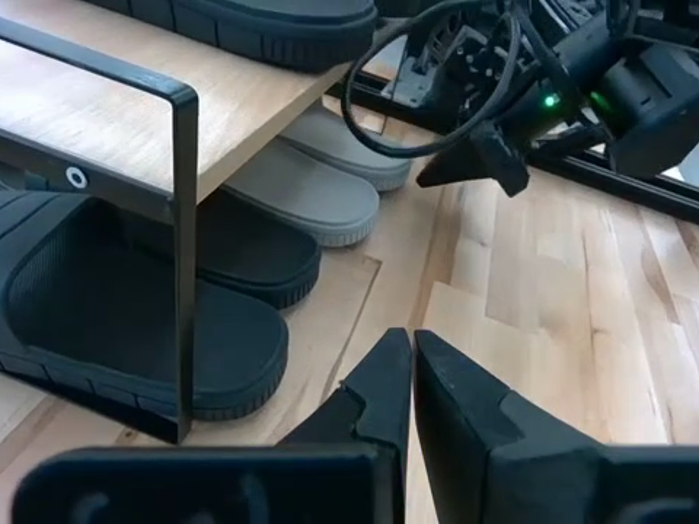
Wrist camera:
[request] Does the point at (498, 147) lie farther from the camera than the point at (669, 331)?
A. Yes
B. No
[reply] B
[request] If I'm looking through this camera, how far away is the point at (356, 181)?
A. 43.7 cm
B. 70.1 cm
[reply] A
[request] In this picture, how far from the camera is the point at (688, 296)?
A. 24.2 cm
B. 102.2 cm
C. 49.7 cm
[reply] C
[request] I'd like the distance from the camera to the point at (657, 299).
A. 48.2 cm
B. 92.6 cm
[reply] A
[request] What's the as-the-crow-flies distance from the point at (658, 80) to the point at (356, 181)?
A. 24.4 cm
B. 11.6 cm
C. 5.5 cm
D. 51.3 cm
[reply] A
